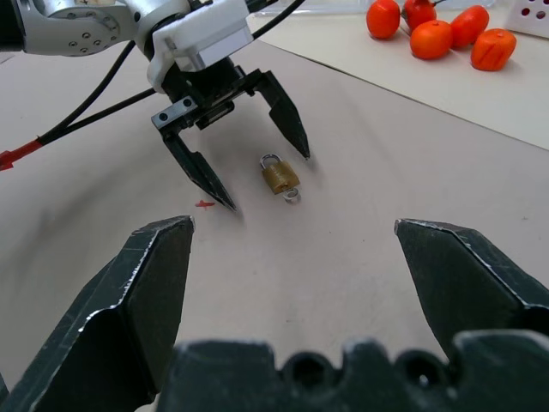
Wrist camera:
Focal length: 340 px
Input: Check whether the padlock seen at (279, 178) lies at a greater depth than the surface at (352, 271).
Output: yep
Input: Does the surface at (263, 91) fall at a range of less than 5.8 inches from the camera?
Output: nope
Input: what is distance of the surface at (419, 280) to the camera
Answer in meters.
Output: 0.091 meters
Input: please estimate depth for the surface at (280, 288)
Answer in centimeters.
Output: 21.8 centimeters
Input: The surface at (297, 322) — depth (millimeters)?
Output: 203 millimeters
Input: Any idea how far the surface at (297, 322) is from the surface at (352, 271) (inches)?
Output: 1.9 inches
